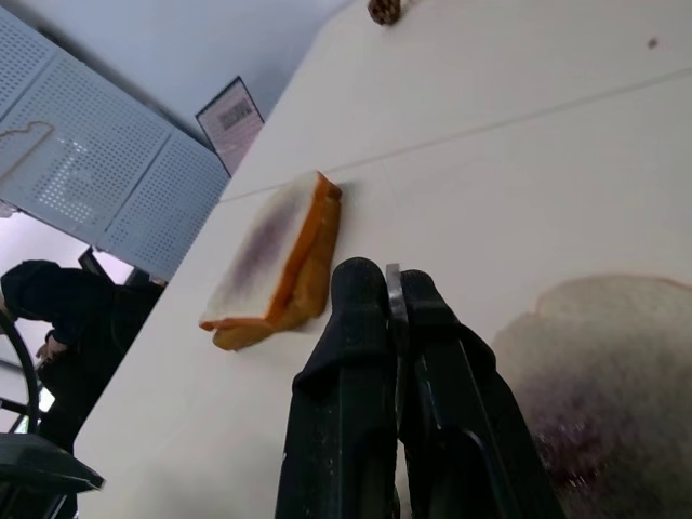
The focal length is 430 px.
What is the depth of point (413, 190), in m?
0.28
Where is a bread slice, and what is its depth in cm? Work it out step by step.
Position in the image: (253, 292)
Opposite edges: (236, 326), (319, 174)
Apparent span = sqrt((319 - 236)^2 + (326 - 174)^2) = 173 px
Physical span ≈ 12.9 cm
Depth = focal length * physical span / apparent span = 430 * 12.9 / 173 = 32.1 cm
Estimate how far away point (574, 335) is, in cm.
13.9
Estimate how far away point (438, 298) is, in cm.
8.2
